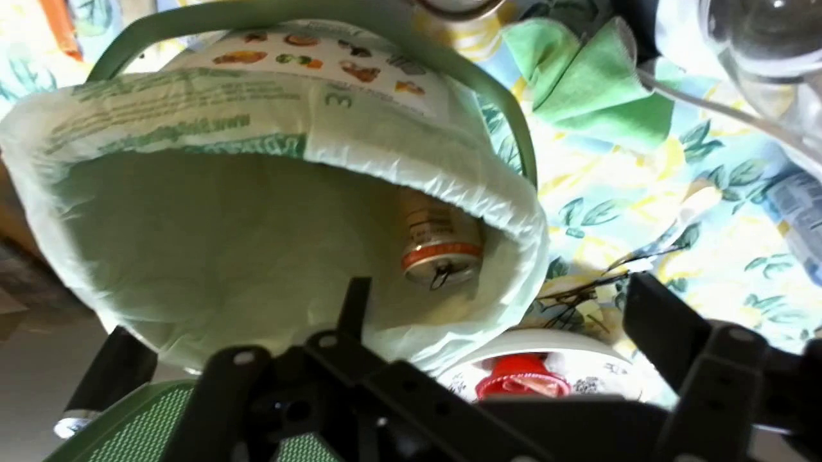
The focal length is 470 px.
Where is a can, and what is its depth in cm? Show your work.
Position in the image: (444, 248)
Edge pixels: (407, 238), (480, 236)
Span in pixels = sqrt((480 - 407)^2 + (238 - 236)^2) = 73 px
True span ≈ 4.7 cm
Depth = focal length * true span / span in pixels = 470 * 4.7 / 73 = 30.3 cm
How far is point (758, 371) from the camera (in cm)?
9.8
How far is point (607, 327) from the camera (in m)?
0.70
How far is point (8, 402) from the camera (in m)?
1.41
